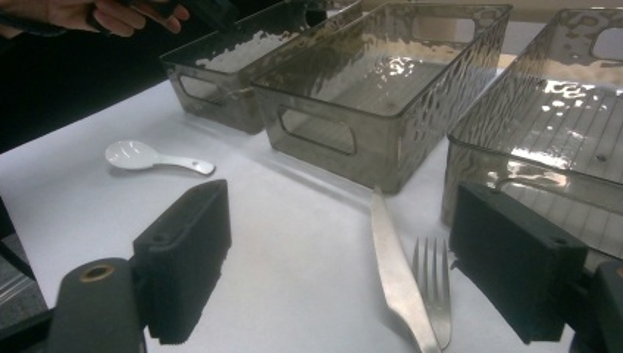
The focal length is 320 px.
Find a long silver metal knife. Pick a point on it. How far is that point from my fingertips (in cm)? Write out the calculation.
Where the fingertips would meet: pixel (336, 195), depth ≈ 11.2 cm
Long silver metal knife: pixel (403, 297), depth ≈ 18.6 cm
Ahead = object depth - fingertip depth = 18.6 - 11.2 = 7.4 cm
Right of the fingertips ≈ 4.5 cm
Down from the fingertips ≈ 6.4 cm
Distance = sqrt(ahead^2 + right^2 + down^2) = sqrt(7.4^2 + 4.5^2 + 6.4^2) = 10.8 cm
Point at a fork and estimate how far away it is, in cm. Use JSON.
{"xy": [429, 268], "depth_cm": 21.2}
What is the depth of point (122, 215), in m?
0.303
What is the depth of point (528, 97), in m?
0.327
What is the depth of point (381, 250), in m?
0.213
